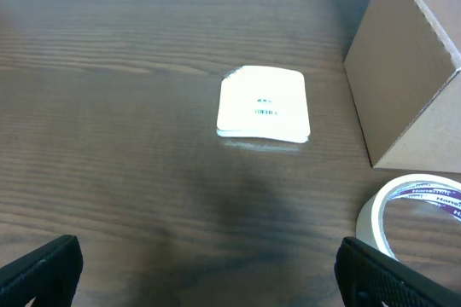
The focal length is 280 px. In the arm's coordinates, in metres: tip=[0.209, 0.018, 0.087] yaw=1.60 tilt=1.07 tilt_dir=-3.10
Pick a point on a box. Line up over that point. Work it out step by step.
Box: at (411, 60)
Spot straight below the gripper: (208, 295)
Gap right in the picture ≈ 0.134 m
Gap up in the picture ≈ 0.126 m
Picture right, in the arm's axes = (cos(yaw), sin(yaw)) = (cos(1.60), sin(1.60)) = (-0.029, 1.000)
Picture up, in the arm's axes = (-sin(yaw), cos(yaw)) = (-1.000, -0.029)
Move = gap right × picture right + gap up × picture up = 0.134 × (-0.029, 1.000) + 0.126 × (-1.000, -0.029) = (-0.130, 0.130) m
New position = tip + move = (0.209, 0.018) + (-0.130, 0.130) = (0.079, 0.148) m
Distance to move = √((-0.130)² + 0.130²) = 0.184 m
Lined up before the move (within 0.02 m)? 0.184 ≥ 0.02, so no
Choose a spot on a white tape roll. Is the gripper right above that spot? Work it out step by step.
White tape roll: at (432, 188)
Spot straight below the gripper: (208, 295)
Gap right in the picture ≈ 0.157 m
Gap up in the picture ≈ 0.063 m
Picture right, in the arm's axes = (cos(yaw), sin(yaw)) = (cos(1.60), sin(1.60)) = (-0.029, 1.000)
Picture up, in the arm's axes = (-sin(yaw), cos(yaw)) = (-1.000, -0.029)
Move = gap right × picture right + gap up × picture up = 0.157 × (-0.029, 1.000) + 0.063 × (-1.000, -0.029) = (-0.068, 0.155) m
New position = tip + move = (0.209, 0.018) + (-0.068, 0.155) = (0.141, 0.173) m
Distance to move = √((-0.068)² + 0.155²) = 0.169 m
Lined up (within 0.02 m)? 0.169 ≥ 0.02, so no
